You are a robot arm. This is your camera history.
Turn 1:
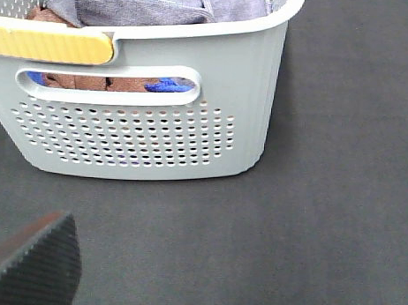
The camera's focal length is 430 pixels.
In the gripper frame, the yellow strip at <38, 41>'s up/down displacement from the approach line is 26 mm up.
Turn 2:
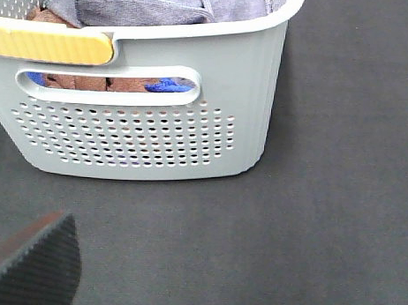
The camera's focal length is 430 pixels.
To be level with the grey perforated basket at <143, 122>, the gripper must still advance 210 mm.
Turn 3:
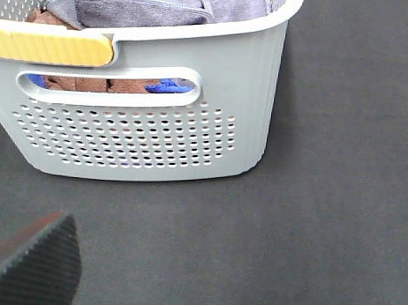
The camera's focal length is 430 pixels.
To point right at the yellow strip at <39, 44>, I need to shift 121 mm left and 24 mm up.
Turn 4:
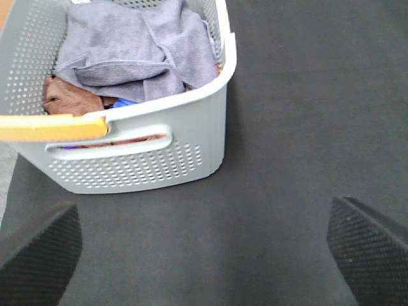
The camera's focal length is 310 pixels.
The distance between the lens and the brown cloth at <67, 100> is 444 mm.
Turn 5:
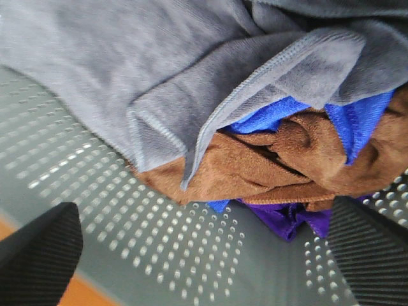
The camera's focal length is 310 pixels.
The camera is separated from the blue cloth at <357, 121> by 212 mm.
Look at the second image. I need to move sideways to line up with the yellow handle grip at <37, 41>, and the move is 122 mm left.
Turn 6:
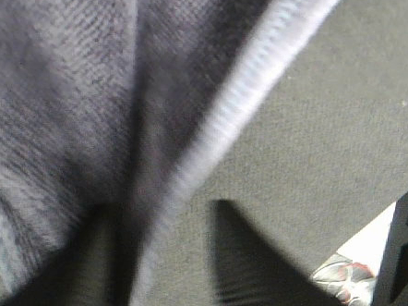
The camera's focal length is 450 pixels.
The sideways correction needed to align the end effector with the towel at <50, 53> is 24 mm left.
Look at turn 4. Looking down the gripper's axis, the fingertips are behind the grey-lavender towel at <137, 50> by 409 mm.
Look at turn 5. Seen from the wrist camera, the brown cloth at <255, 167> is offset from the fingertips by 47 mm right.
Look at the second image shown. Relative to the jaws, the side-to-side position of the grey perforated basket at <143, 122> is 77 mm left.
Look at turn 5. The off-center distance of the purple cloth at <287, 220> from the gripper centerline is 84 mm right.
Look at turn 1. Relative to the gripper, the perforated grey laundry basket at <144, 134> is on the left.
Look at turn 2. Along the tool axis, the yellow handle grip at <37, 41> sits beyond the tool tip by 159 mm.
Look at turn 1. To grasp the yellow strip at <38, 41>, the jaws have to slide left.
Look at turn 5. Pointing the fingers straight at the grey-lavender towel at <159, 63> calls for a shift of 32 mm left and 39 mm up.
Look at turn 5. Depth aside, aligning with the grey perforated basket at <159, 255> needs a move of 33 mm left and 104 mm down.
